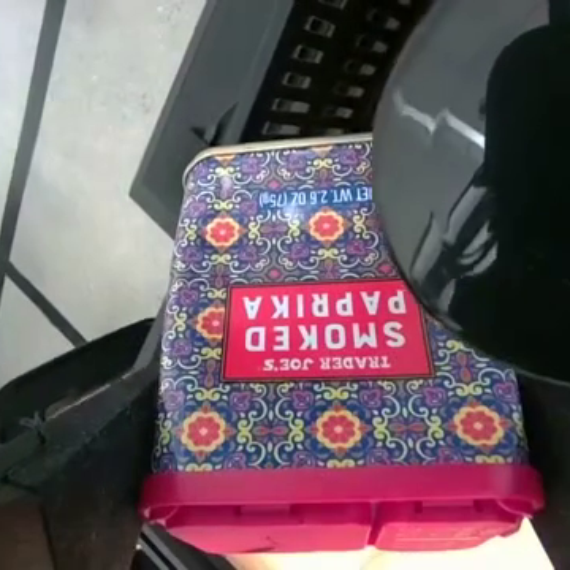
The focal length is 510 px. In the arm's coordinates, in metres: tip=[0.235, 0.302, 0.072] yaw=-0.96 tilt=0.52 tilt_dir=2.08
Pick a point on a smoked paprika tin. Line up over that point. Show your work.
Smoked paprika tin: at (344, 341)
Spot straight below the gripper: (322, 379)
Gap right in the image: about 0.009 m
Gap up in the image: about 0.014 m
Image right, in the arm's axes = (cos(yaw), sin(yaw)) = (cos(-0.96), sin(-0.96)) = (0.574, -0.819)
Image up, in the arm's axes = (-sin(yaw), cos(yaw)) = (0.819, 0.574)
Move = gap right * image right + gap up * image up = 0.009 * (0.574, -0.819) + 0.014 * (0.819, 0.574) = (0.017, 0.001) m
New position = tip + move = (0.235, 0.302) + (0.017, 0.001) = (0.252, 0.303) m
Length of the move = sqrt(0.017^2 + 0.001^2) = 0.017 m
Lined up before the move (within 0.02 m)? 0.017 < 0.02, so yes
